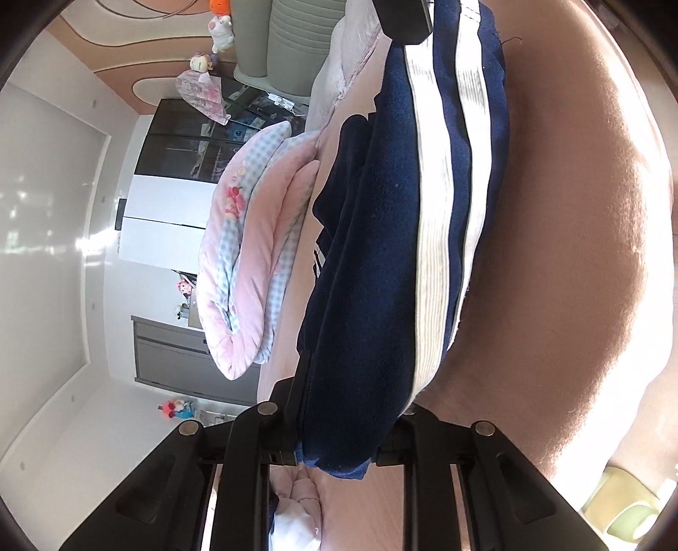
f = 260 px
Tell me the distance from the viewpoint to the wardrobe at [178, 170]. Tell me briefly.
Answer:
69.9 in from the camera.
What's farther from the viewpoint: the thick navy fabric at [382, 237] or pixel [115, 312]? Answer in a sentence.
Answer:
Pixel [115, 312] is further.
What is the true 3D distance from the thick navy fabric at [382, 237] to the wardrobe at [178, 170]? Answer in a sentence.
Answer:
That's roughly 95.2 in.
